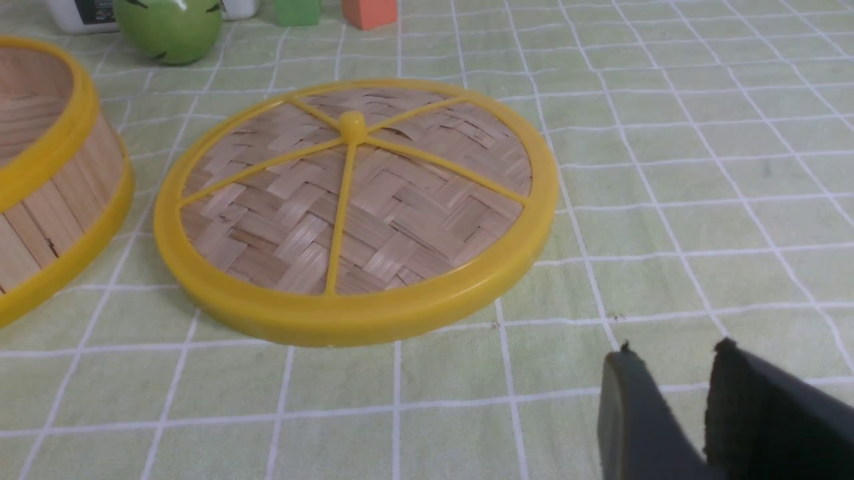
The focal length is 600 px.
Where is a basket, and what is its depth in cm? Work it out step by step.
Location: (354, 209)
Endpoints: (154, 232), (557, 193)
Apparent size = sqrt((557 - 154)^2 + (232 - 193)^2) = 405 px
Physical size ≈ 21.2 cm
Distance from the camera = focal length * physical size / apparent size = 600 * 21.2 / 405 = 31.4 cm
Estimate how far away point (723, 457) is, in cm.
10.2
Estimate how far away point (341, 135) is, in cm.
33.3
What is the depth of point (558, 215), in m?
0.336
